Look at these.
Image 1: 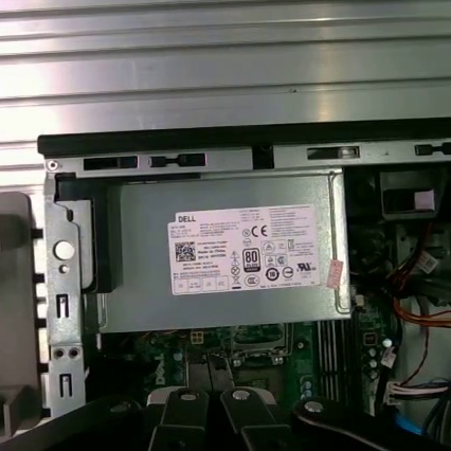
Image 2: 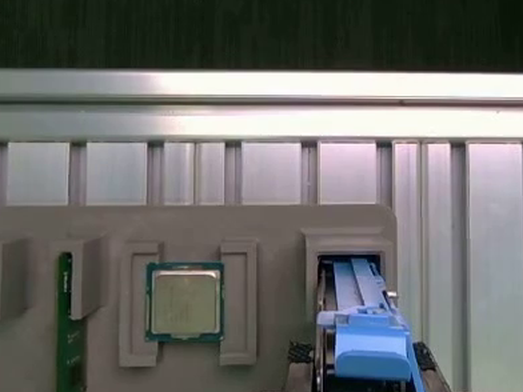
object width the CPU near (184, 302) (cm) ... 4
